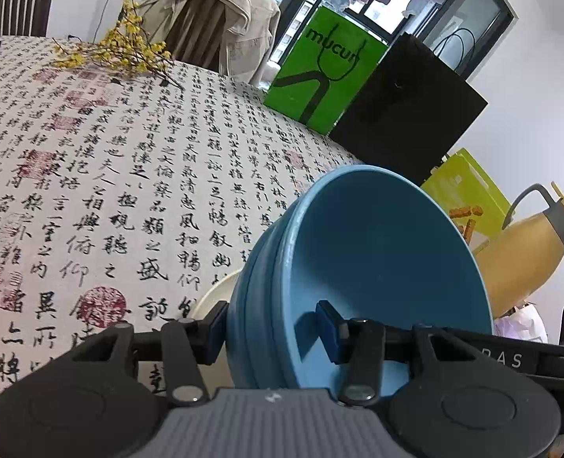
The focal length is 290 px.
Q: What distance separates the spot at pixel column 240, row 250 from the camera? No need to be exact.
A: Approximately 33 cm.
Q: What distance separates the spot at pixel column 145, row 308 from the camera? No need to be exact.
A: Approximately 23 cm.
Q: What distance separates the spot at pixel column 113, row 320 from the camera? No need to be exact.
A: Approximately 21 cm.
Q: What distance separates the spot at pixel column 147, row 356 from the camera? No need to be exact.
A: Approximately 9 cm.
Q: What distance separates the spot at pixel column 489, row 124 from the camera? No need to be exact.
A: Approximately 230 cm.
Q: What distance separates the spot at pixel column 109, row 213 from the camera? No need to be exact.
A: Approximately 27 cm.
